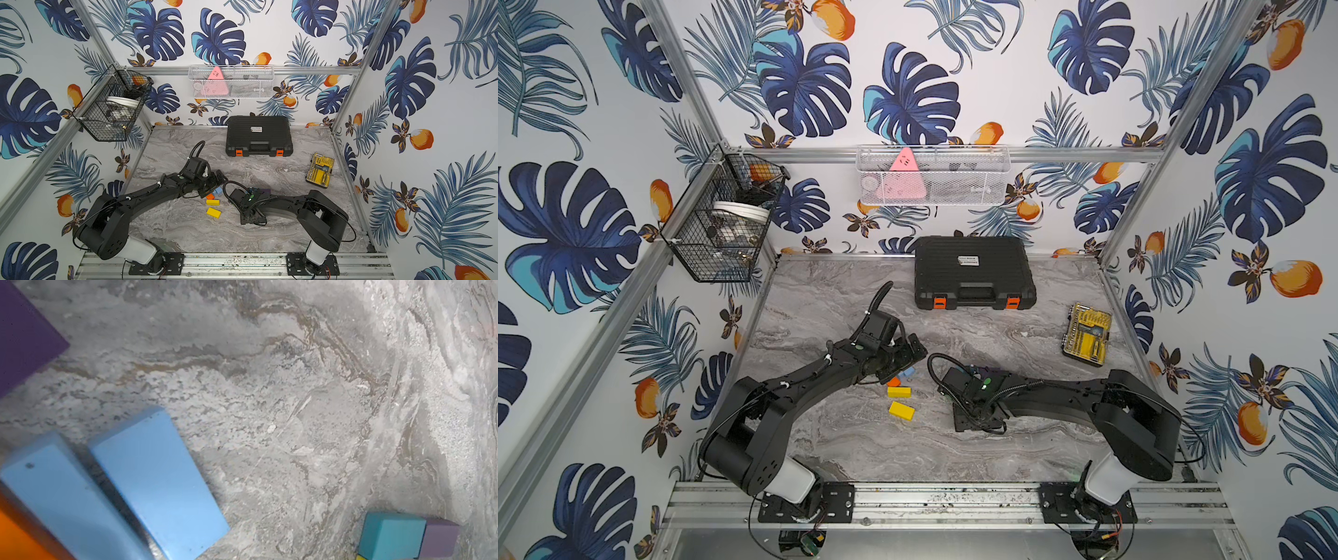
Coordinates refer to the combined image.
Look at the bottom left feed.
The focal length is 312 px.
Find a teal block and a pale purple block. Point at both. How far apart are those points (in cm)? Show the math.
Teal block: at (392, 536), depth ≈ 22.4 cm
Pale purple block: at (438, 538), depth ≈ 26.6 cm
Offset in the image plane ≈ 5.4 cm
Depth offset = 26.6 − 22.4 = 4.2 cm
Total distance = √(offset in the image plane² + depth offset²) = √(5.4² + 4.2²) = 6.8 cm
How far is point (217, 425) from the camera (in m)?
0.147
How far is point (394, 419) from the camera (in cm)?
22.6
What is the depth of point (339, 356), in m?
0.185
